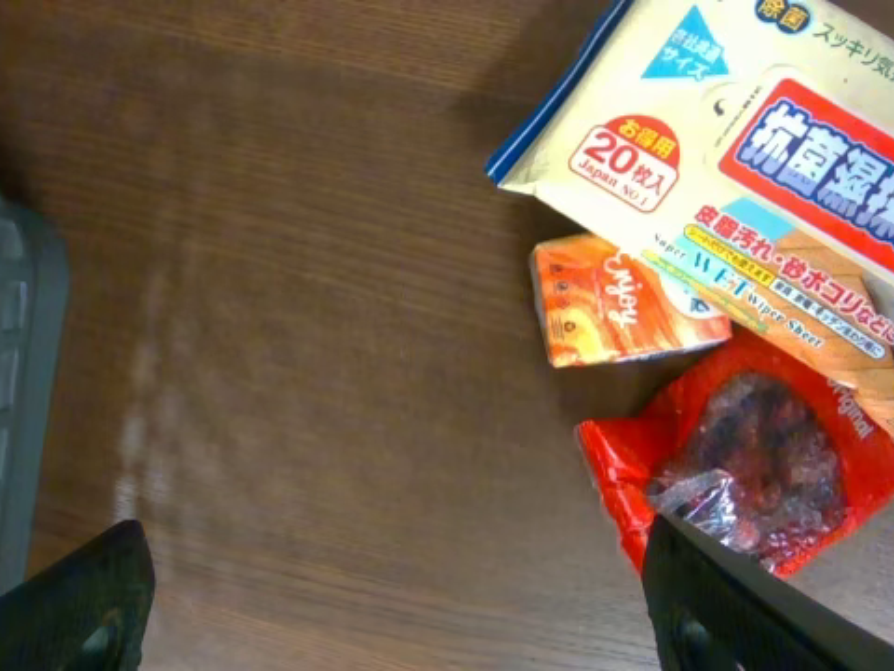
How far should the hand move laterally to line up with the orange pack located at (x=617, y=315)? Answer in mm. -> right: 90
side-to-side offset of the red bag located at (x=755, y=450) from fingertips
Answer in mm. -> right: 145
How far should the end effector advance along its axis to be level with the red bag located at (x=755, y=450)? Answer in mm. Digits only. -> 130
The orange pack located at (x=617, y=315) — depth? Answer in mm. Digits only. -> 252
